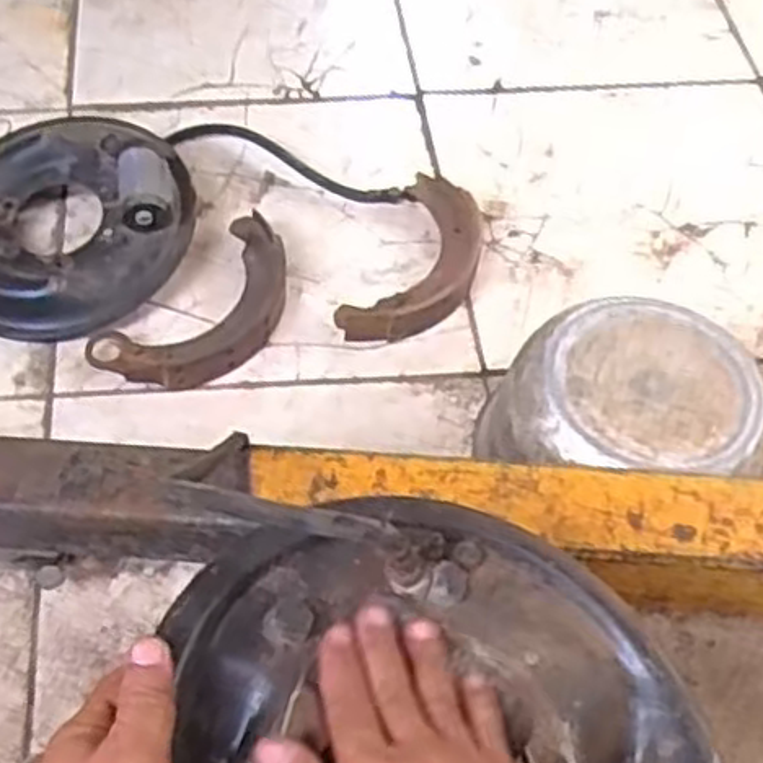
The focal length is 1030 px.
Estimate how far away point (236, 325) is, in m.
0.96
